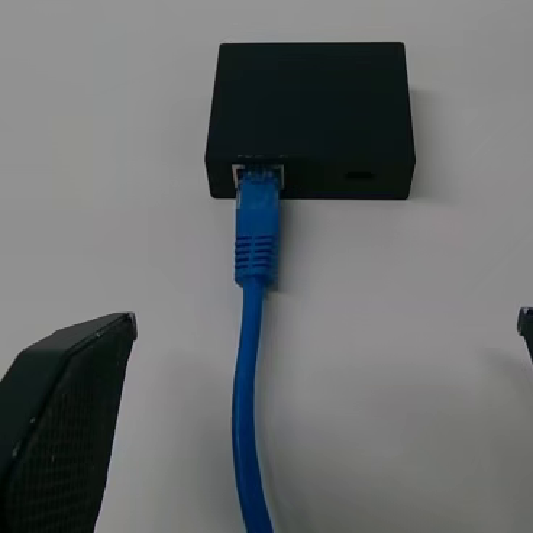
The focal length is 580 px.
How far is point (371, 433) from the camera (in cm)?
12.0
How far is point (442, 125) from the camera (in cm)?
16.6
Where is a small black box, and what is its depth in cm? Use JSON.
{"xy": [317, 112], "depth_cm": 14.9}
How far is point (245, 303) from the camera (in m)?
0.132
